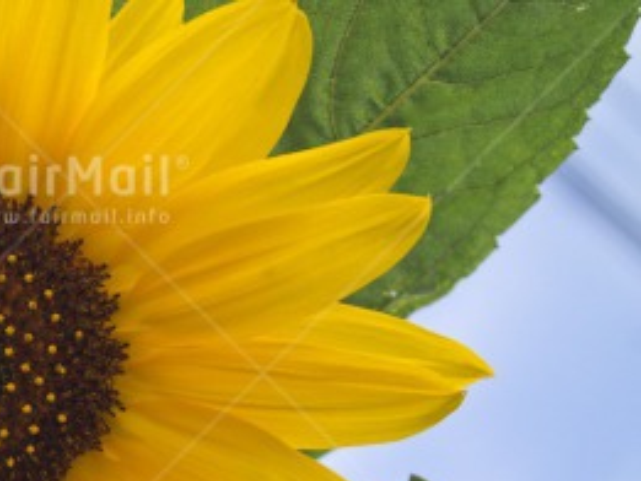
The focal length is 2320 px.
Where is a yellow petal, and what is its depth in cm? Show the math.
Pixel: (318, 381)
Opposite edges: (128, 379), (480, 376)
Apparent size = sqrt((480 - 128)**2 + (379 - 376)**2) = 352 px
True size ~ 6.8 cm
Distance = focal length * true size / apparent size = 2320 * 6.8 / 352 = 44.8 cm
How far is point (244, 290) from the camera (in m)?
0.45
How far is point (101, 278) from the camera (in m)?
0.47
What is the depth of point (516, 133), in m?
0.49
